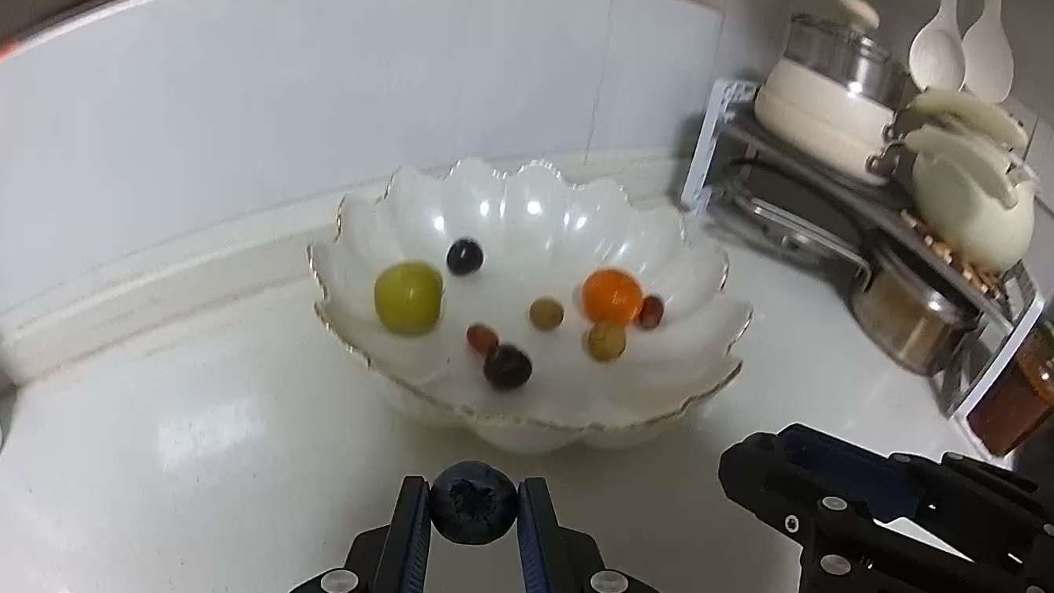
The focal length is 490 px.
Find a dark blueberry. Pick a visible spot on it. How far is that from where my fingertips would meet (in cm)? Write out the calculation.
Where the fingertips would meet: at (472, 494), depth ≈ 13.1 cm
Dark blueberry: at (471, 496), depth ≈ 11.6 cm
Forward = object depth - fingertip depth = 11.6 - 13.1 = -1.5 cm
Right of the fingertips ≈ 0.0 cm
Down from the fingertips ≈ -0.3 cm
Distance = √(forward² + right² + down²) = √((-1.5)² + 0.0² + (-0.3)²) = 1.5 cm
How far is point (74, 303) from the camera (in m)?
0.28
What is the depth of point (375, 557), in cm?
8.6
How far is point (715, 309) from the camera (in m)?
0.30
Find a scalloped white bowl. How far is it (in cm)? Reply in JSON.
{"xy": [541, 229], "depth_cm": 39.8}
